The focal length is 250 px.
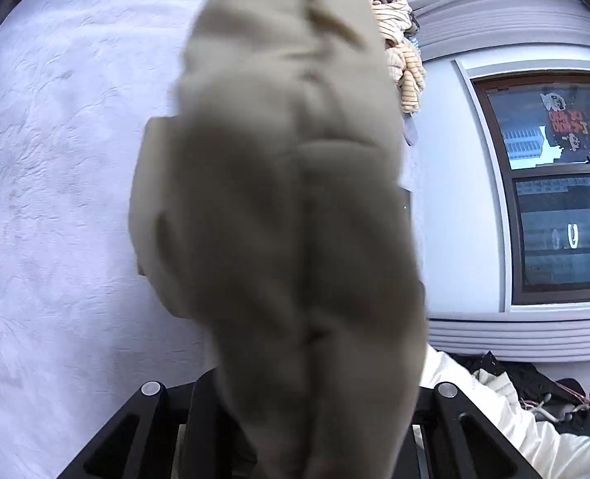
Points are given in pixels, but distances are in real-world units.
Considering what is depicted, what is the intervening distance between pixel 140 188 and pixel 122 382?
19.6cm

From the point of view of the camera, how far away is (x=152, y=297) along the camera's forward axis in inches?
8.09

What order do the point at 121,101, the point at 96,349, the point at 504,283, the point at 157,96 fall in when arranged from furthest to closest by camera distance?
the point at 504,283 → the point at 157,96 → the point at 121,101 → the point at 96,349

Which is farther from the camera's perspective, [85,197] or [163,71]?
[163,71]

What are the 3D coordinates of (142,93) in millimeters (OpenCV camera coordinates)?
(-168, -164, 209)

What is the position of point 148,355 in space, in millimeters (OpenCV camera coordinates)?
(-136, 104, 188)

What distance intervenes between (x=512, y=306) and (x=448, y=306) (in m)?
0.33

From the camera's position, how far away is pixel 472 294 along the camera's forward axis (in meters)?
0.93

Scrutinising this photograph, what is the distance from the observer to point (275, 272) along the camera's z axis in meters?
0.05

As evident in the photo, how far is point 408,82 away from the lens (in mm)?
642

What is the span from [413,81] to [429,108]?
0.64 m

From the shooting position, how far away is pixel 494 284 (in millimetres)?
869

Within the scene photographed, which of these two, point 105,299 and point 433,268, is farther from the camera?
point 433,268

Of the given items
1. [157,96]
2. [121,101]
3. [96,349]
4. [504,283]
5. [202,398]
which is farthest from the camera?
[504,283]

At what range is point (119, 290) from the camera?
0.18 m

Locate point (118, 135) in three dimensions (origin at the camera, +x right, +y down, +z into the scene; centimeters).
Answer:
(-17.6, -10.8, 19.3)

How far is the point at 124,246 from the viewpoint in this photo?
194 mm

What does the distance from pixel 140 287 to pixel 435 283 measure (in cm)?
118.9

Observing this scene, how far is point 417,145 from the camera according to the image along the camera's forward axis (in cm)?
81.5

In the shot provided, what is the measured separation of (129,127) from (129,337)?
204 millimetres

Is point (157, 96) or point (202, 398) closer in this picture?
point (202, 398)

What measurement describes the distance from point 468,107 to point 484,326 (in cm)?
111.0

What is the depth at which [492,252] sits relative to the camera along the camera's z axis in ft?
2.95
